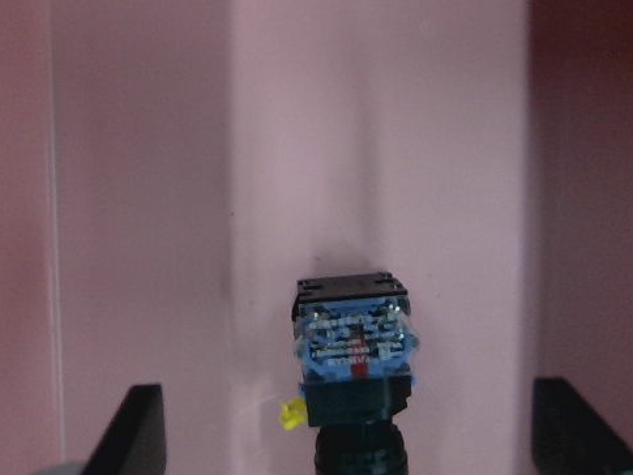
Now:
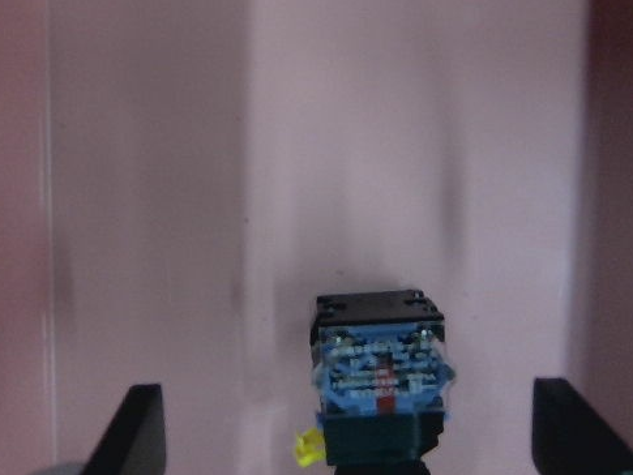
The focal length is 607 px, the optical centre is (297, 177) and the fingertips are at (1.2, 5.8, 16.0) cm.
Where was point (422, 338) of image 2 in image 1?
[389, 311]
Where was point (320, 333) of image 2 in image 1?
[300, 309]
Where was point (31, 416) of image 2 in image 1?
[42, 399]
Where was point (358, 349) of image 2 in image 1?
[333, 322]
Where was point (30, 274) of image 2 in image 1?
[39, 266]
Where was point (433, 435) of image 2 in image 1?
[403, 397]
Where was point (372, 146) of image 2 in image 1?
[342, 146]
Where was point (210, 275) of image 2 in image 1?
[201, 265]
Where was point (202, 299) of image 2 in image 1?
[195, 287]
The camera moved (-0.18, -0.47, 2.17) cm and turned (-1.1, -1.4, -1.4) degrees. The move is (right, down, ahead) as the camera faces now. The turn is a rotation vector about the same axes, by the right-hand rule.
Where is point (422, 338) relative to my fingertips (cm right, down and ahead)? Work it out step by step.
In image 1: (389, 311)
Lens distortion: small
Without the rotation = (389, 311) rotated by (1.1, 1.4, 1.4) degrees = (401, 302)
Disparity in y = 302 - 338 = -36 px
Pixels from centre = 302 - 177 = 125 px
Depth = (focal length * move down - pixels from centre * move ahead) / disparity = (607 * (-0.47) - 125 * 2.17) / (-36) = (-285.29 - 271.25) / (-36) = -556.54 / (-36) = 15.5 cm
Right of the camera = (x - centre x) * depth / focal length = (422 - 297) * 15.5 / 607 = 3.2 cm
Down from the camera = (y - centre y) * depth / focal length = (338 - 177) * 15.5 / 607 = 4.1 cm
From the fingertips = (right, down, depth) - fingertips = (3.2, 4.1, 15.5) - (1.2, 5.8, 16.0) = (2.0, -1.7, -0.5) cm
Is that point where the fingertips would close? maybe
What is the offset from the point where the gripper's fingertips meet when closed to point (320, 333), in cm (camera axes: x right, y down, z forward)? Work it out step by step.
In image 1: (300, 309)
Lens distortion: small
Without the rotation = (300, 309) rotated by (1.1, 1.4, 1.4) degrees = (312, 297)
Disparity in y = 297 - 333 = -36 px
Pixels from centre = 297 - 177 = 120 px
Depth = (focal length * move down - pixels from centre * move ahead) / disparity = (607 * (-0.47) - 120 * 2.17) / (-36) = (-285.29 - 260.4) / (-36) = -545.69 / (-36) = 15.2 cm
Right of the camera = (x - centre x) * depth / focal length = (320 - 297) * 15.2 / 607 = 0.6 cm
Down from the camera = (y - centre y) * depth / focal length = (333 - 177) * 15.2 / 607 = 3.9 cm
From the fingertips = (right, down, depth) - fingertips = (0.6, 3.9, 15.2) - (1.2, 5.8, 16.0) = (-0.6, -1.9, -0.8) cm
Is that point where the fingertips would close? no
